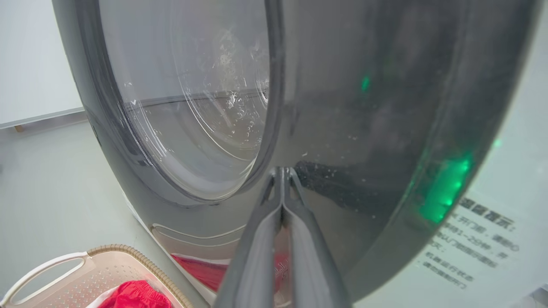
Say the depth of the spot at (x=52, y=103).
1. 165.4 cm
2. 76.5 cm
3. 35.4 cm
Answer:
2.
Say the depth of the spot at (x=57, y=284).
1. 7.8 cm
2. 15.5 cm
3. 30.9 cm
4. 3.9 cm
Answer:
3.
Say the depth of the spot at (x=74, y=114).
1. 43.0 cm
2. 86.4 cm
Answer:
2.
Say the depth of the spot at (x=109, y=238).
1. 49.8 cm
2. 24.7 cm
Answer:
1.
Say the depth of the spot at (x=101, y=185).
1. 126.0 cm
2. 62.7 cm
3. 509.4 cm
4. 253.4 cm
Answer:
2.
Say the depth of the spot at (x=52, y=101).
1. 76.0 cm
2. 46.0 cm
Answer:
1.
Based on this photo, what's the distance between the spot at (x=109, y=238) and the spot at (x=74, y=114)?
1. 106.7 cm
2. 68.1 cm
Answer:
2.
